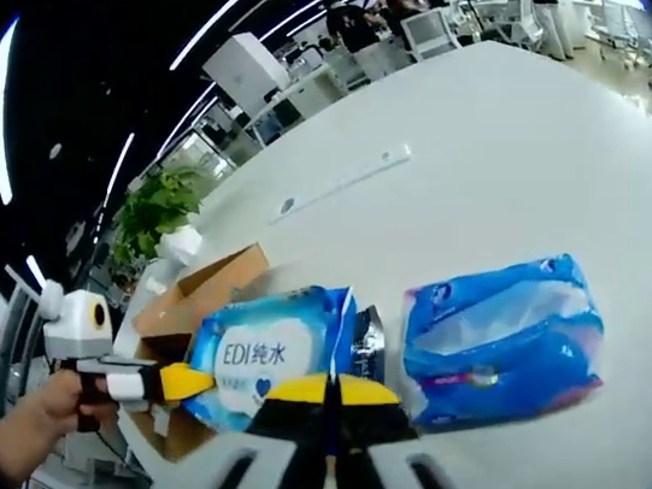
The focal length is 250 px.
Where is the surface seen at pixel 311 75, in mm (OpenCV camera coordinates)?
(-200, -2202, 2758)

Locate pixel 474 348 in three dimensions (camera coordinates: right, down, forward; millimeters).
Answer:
(78, 54, 109)

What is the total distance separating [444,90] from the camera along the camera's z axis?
1.406 ft

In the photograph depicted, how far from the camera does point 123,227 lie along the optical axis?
529 mm

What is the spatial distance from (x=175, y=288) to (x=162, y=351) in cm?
15.1

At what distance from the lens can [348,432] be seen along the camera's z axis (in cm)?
6.3

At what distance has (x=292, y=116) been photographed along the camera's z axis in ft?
14.50

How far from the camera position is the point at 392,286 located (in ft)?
0.78

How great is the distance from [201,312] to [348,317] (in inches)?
8.41

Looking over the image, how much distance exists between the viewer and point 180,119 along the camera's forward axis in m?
5.18

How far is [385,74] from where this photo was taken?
7.151 ft

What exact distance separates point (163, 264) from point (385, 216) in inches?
46.20

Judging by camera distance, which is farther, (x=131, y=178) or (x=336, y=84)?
(x=131, y=178)

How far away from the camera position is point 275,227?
475mm

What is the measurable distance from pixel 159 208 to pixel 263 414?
725 millimetres

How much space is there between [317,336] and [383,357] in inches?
3.58

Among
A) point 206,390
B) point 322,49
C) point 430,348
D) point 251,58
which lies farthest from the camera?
point 322,49

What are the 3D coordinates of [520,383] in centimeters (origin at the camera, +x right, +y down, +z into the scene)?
(10.3, 7.3, 9.0)

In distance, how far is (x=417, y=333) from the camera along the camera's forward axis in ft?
0.46

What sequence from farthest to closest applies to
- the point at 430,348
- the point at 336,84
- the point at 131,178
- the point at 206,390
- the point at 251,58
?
the point at 131,178
the point at 251,58
the point at 336,84
the point at 206,390
the point at 430,348

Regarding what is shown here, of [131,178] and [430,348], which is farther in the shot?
[131,178]

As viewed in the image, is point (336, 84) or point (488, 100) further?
point (336, 84)

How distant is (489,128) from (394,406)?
1.215 feet
